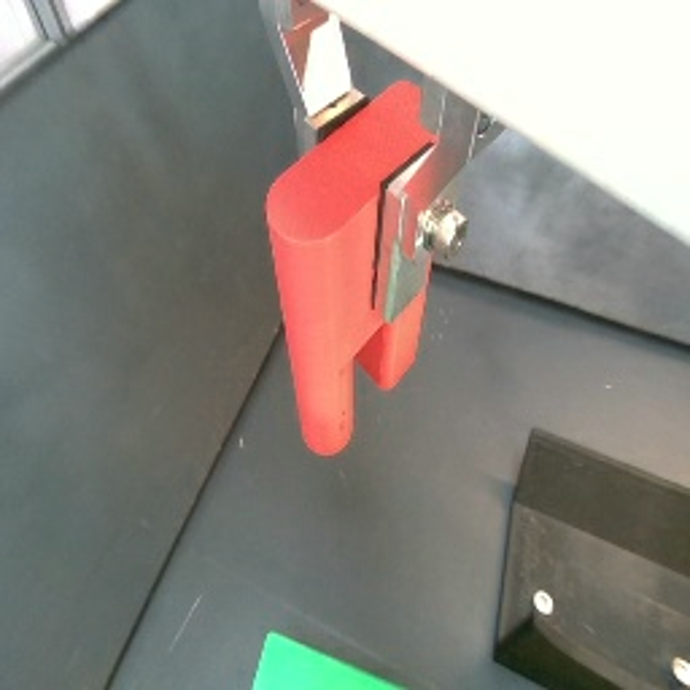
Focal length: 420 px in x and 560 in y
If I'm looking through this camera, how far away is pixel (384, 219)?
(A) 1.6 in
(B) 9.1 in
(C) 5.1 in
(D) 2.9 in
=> (C)
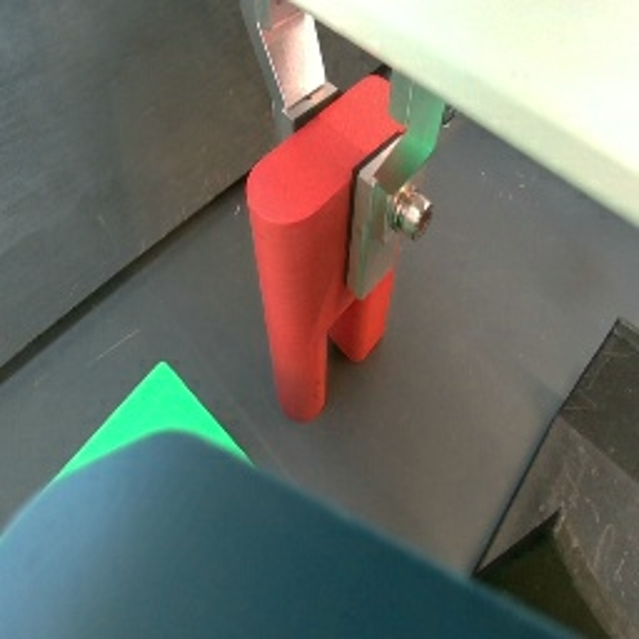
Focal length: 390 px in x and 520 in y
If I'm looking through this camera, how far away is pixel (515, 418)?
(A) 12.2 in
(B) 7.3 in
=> (B)
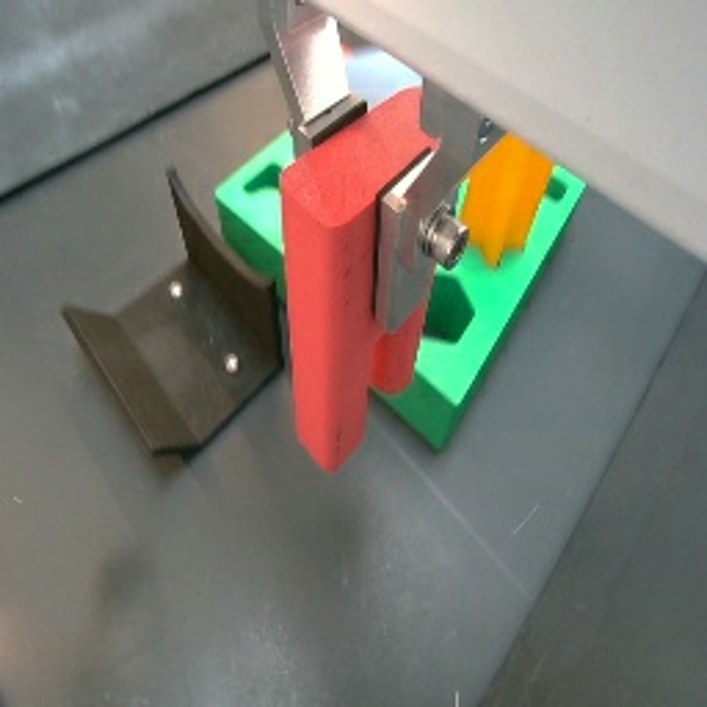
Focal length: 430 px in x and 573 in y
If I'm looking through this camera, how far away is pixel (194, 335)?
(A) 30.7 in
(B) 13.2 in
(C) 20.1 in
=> (B)
